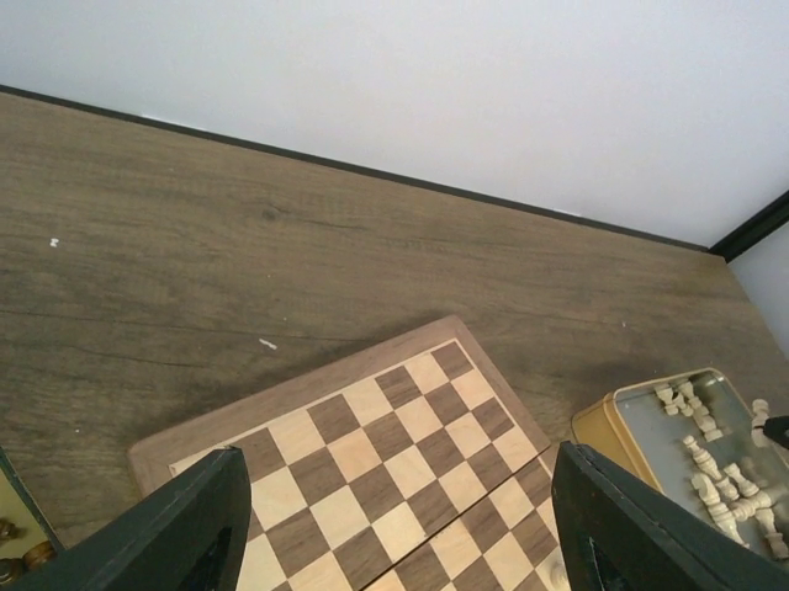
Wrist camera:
<question>Tell me the along-axis distance from the gripper's tips to the checked wooden board at column 398, row 474. I need it in inches. Format: JSON</question>
<answer>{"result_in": 7.4}</answer>
